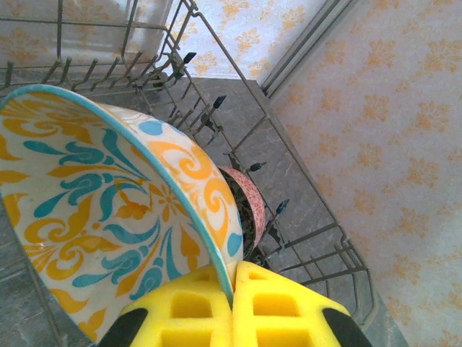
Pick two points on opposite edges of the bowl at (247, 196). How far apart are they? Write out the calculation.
Physical size ≈ 8.0 cm
Edge pixels: (237, 169), (257, 242)
Apparent size = √((257 − 237)² + (242 − 169)²) = 76 px
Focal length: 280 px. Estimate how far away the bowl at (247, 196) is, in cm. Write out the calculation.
Distance from the camera = focal length × physical size / apparent size = 280 × 8.0 / 76 = 29.5 cm
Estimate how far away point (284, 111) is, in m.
0.692
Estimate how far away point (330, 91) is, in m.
0.590
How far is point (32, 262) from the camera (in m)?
0.135
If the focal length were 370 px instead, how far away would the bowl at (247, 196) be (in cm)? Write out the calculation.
Distance from the camera = focal length × physical size / apparent size = 370 × 8.0 / 76 = 38.9 cm
